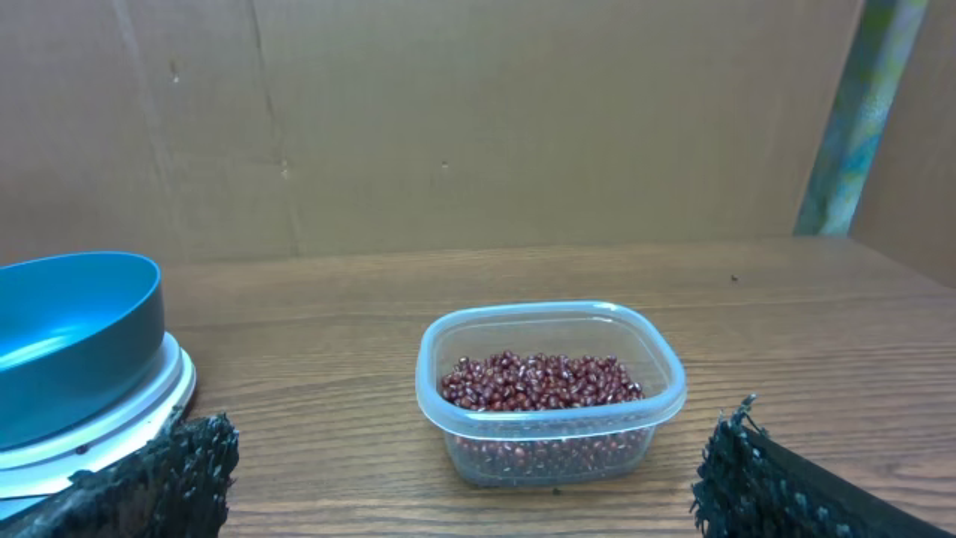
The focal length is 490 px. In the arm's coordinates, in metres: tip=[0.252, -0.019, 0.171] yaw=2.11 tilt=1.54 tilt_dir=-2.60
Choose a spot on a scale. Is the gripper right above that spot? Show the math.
Scale: at (91, 446)
Going straight down, the gripper lands: below the picture
Error right in the picture ≈ -0.247 m
Error up in the picture ≈ 0.152 m
Picture right, in the arm's axes = (cos(yaw), sin(yaw)) = (cos(2.11), sin(2.11)) = (-0.513, 0.858)
Picture up, in the arm's axes = (-sin(yaw), cos(yaw)) = (-0.858, -0.513)
Move = error right · picture right + error up · picture up = -0.247 · (-0.513, 0.858) + 0.152 · (-0.858, -0.513) = (-0.004, -0.290) m
Goal = tip + move = (0.252, -0.019) + (-0.004, -0.290) = (0.248, -0.309) m
Length of the move = √((-0.004)² + (-0.290)²) = 0.290 m
Lined up (within 0.02 m)? 0.290 ≥ 0.02, so no
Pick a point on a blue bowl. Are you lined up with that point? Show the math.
Blue bowl: at (81, 299)
Going straight down, the gripper lands: below the picture
Error right in the picture ≈ -0.317 m
Error up in the picture ≈ 0.261 m
Picture right, in the arm's axes = (cos(yaw), sin(yaw)) = (cos(2.11), sin(2.11)) = (-0.513, 0.858)
Picture up, in the arm's axes = (-sin(yaw), cos(yaw)) = (-0.858, -0.513)
Move = error right · picture right + error up · picture up = -0.317 · (-0.513, 0.858) + 0.261 · (-0.858, -0.513) = (-0.061, -0.406) m
Goal = tip + move = (0.252, -0.019) + (-0.061, -0.406) = (0.191, -0.425) m
Length of the move = √((-0.061)² + (-0.406)²) = 0.411 m
Lined up (within 0.02 m)? 0.411 ≥ 0.02, so no
